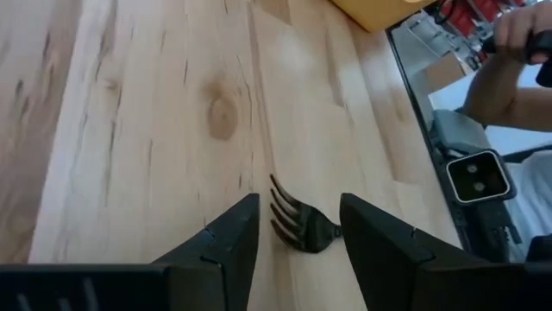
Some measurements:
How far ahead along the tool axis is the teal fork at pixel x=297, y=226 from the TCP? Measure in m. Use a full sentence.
Along the gripper's pointing direction, the teal fork at pixel x=297, y=226 lies ahead of the fingertips by 0.027 m.

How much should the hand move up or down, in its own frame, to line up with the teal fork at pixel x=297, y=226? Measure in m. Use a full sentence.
The up/down move of the end effector in its own frame that lines it up with the teal fork at pixel x=297, y=226 is 0.027 m down.

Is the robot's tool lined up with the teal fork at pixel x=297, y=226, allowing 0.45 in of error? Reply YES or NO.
NO

